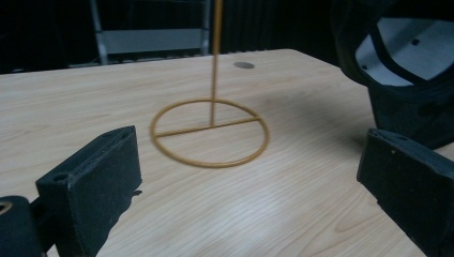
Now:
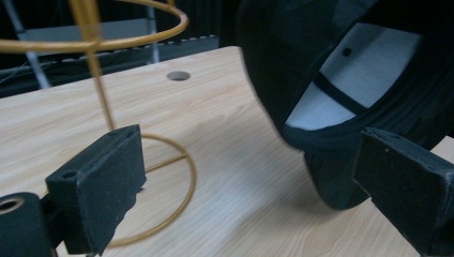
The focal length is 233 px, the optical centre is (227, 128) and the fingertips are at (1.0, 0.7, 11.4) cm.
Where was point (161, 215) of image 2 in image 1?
[242, 154]
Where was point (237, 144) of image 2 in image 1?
[303, 117]
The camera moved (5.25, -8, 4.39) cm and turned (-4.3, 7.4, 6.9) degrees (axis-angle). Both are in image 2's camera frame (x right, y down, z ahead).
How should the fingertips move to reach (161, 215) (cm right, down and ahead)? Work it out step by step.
Match in image 1: (242, 154)
Lens distortion: small
With the camera's turn undone = (242, 154) rotated by (4.3, -7.4, -6.9) degrees = (214, 136)
Parallax in y = 136 - 215 = -79 px
Pixels from centre = 136 - 128 = 8 px
Depth = (focal length × move down - pixels from centre × move ahead) / parallax = (233 × (-8) - 8 × 4.39) / (-79) = (-1864 - 35.12) / (-79) = -1899.12 / (-79) = 24.0 cm
Right of the camera = (x - centre x) × depth / focal length = (161 - 227) × 24.0 / 233 = -6.8 cm
Down from the camera = (y - centre y) × depth / focal length = (215 - 128) × 24.0 / 233 = 9.0 cm
Offset = (right, down, depth) - fingertips = (-6.8, 9.0, 24.0) - (1.0, 0.7, 11.4) = (-7.8, 8.3, 12.6) cm
Would closing now pinch that exact spot? no
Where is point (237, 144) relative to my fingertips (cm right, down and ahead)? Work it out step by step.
Match in image 1: (303, 117)
Lens distortion: small
With the camera's turn undone = (303, 117) rotated by (4.3, -7.4, -6.9) degrees = (269, 93)
Parallax in y = 93 - 144 = -51 px
Pixels from centre = 93 - 128 = -35 px
Depth = (focal length × move down - pixels from centre × move ahead) / parallax = (233 × (-8) - (-35) × 4.39) / (-51) = (-1864 - (-153.65)) / (-51) = -1710.35 / (-51) = 33.5 cm
Right of the camera = (x - centre x) × depth / focal length = (237 - 227) × 33.5 / 233 = 1.4 cm
Down from the camera = (y - centre y) × depth / focal length = (144 - 128) × 33.5 / 233 = 2.3 cm
Offset = (right, down, depth) - fingertips = (1.4, 2.3, 33.5) - (1.0, 0.7, 11.4) = (0.4, 1.6, 22.1) cm
Would closing now pinch that exact spot? no
